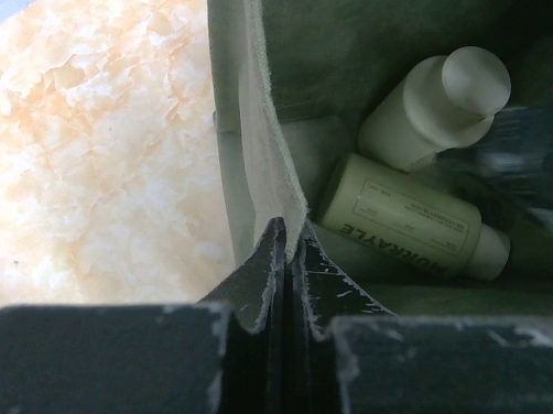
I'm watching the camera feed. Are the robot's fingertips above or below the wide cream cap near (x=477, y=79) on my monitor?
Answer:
In the photo, the robot's fingertips are below the wide cream cap near (x=477, y=79).
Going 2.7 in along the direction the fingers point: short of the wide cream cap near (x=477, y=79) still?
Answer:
Yes.
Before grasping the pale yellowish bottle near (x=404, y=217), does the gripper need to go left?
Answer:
No.
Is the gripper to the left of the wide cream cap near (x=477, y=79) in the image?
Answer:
Yes.
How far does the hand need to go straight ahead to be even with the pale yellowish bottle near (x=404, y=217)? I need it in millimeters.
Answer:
111 mm ahead.
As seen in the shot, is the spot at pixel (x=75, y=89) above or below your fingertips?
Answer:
The spot at pixel (x=75, y=89) appears above the fingertips in the shot.
